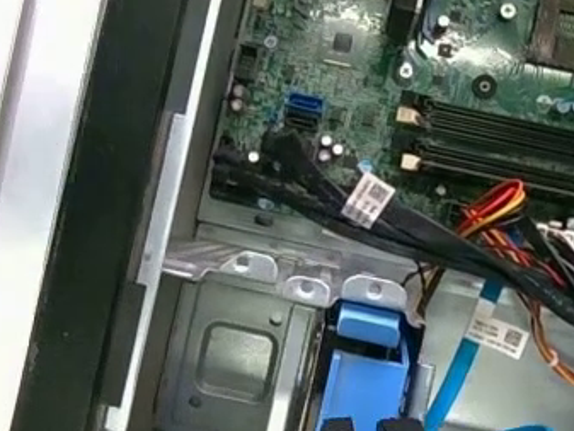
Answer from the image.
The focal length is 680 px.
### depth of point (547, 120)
0.317m

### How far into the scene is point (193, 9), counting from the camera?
0.174m

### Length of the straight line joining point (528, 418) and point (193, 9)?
0.265m

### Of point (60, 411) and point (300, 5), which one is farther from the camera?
point (300, 5)

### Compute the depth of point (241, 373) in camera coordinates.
0.339m

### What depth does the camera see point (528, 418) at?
0.333m

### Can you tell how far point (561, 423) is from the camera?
0.332m

